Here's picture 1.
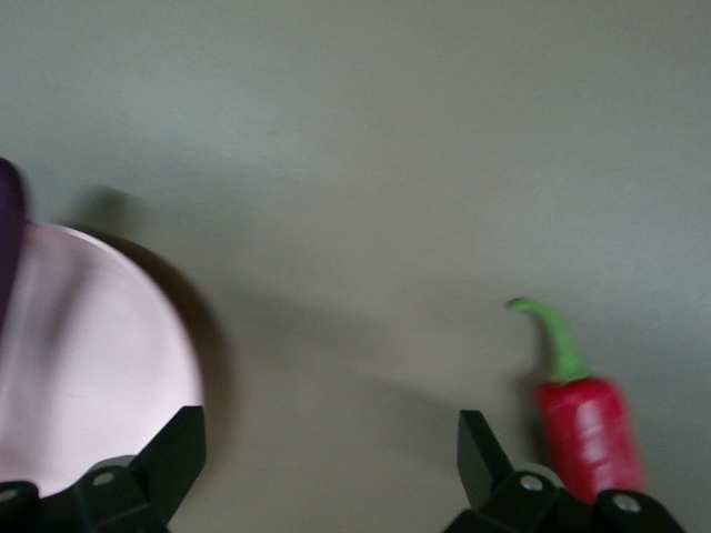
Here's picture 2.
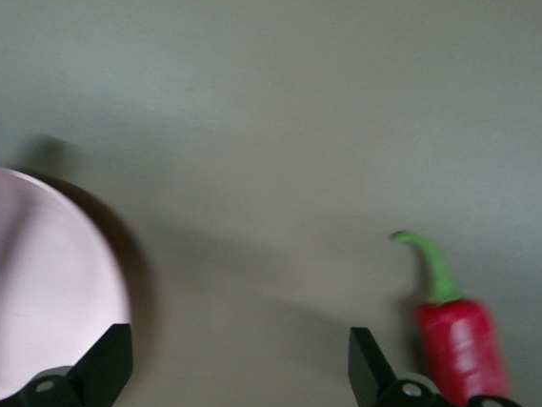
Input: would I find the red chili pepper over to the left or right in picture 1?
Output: right
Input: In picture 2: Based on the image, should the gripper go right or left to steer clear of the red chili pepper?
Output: left
